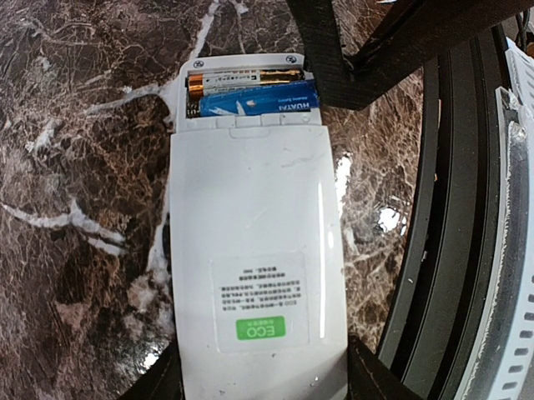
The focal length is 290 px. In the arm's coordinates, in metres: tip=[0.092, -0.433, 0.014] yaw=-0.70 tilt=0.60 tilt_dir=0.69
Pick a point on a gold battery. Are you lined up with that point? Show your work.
Gold battery: pixel (203, 85)
Spot straight below the gripper: (266, 352)
Offset right in the picture ~ -0.023 m
Offset up in the picture ~ 0.097 m
Picture right, in the arm's axes = (cos(yaw), sin(yaw)) = (cos(-0.70), sin(-0.70)) = (0.765, -0.644)
Picture up, in the arm's axes = (-sin(yaw), cos(yaw)) = (0.644, 0.765)
Move = offset right * picture right + offset up * picture up = -0.023 * (0.765, -0.644) + 0.097 * (0.644, 0.765) = (0.045, 0.089) m
Target = tip + move = (0.092, -0.433) + (0.045, 0.089) = (0.137, -0.344) m
Length of the move = sqrt(0.045**2 + 0.089**2) = 0.100 m
Lined up (within 0.02 m)? 0.100 >= 0.02, so no
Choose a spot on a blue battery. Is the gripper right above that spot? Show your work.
Blue battery: pixel (295, 96)
Spot straight below the gripper: (266, 352)
Offset right in the picture ~ 0.011 m
Offset up in the picture ~ 0.090 m
Picture right, in the arm's axes = (cos(yaw), sin(yaw)) = (cos(-0.70), sin(-0.70)) = (0.765, -0.644)
Picture up, in the arm's axes = (-sin(yaw), cos(yaw)) = (0.644, 0.765)
Move = offset right * picture right + offset up * picture up = 0.011 * (0.765, -0.644) + 0.090 * (0.644, 0.765) = (0.066, 0.062) m
Target = tip + move = (0.092, -0.433) + (0.066, 0.062) = (0.158, -0.371) m
Length of the move = sqrt(0.066**2 + 0.062**2) = 0.091 m
Lined up (within 0.02 m)? 0.091 >= 0.02, so no
